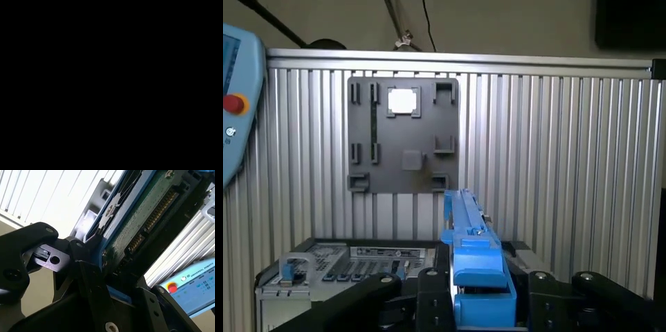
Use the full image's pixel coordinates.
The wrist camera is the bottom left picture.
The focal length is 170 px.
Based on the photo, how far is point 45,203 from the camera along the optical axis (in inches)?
19.94

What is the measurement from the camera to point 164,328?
0.275 feet

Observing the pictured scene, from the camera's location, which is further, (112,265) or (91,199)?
(91,199)

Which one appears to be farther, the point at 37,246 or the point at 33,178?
the point at 33,178

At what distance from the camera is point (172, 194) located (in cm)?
9.5

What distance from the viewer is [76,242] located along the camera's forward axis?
0.124m

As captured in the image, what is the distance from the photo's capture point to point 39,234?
0.100 m

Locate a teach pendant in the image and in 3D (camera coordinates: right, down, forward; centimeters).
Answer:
(199, 286), at (32.8, 12.6, 61.6)

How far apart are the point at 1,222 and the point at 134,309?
5.213 ft

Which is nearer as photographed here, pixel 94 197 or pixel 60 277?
pixel 60 277

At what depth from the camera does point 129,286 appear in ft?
0.373

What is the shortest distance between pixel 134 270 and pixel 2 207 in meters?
0.543

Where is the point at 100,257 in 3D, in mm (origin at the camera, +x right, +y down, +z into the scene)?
(-6, 5, 127)

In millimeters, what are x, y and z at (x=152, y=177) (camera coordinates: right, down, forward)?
(30, -50, 116)

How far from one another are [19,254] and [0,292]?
2.3 centimetres

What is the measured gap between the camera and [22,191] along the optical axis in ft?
1.605

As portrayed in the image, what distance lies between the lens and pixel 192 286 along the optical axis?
0.614m

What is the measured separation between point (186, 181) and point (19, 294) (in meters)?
0.098
